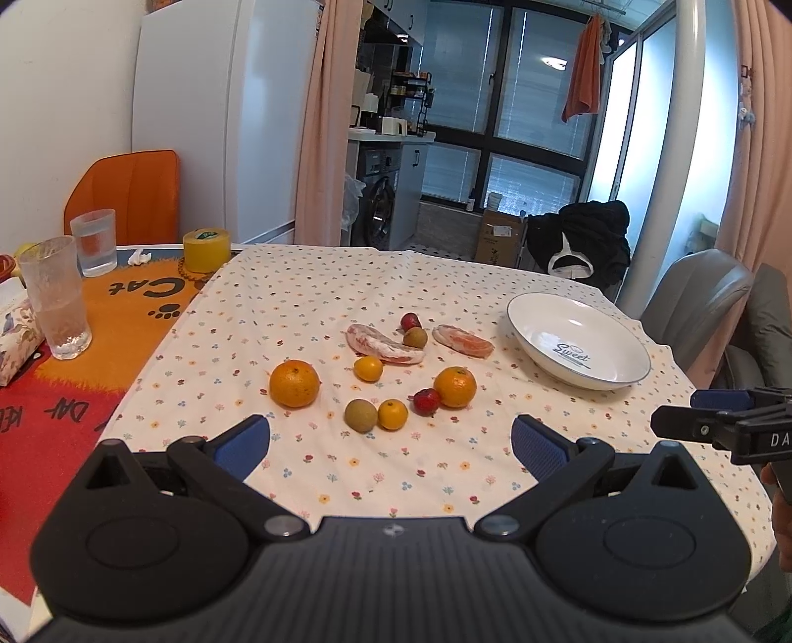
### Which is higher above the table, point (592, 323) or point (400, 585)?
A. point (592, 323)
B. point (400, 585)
B. point (400, 585)

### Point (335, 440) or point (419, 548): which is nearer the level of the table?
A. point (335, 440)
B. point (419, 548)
A. point (335, 440)

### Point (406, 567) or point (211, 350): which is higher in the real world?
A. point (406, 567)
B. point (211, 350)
A. point (406, 567)

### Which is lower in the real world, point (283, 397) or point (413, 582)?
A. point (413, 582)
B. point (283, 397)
B. point (283, 397)

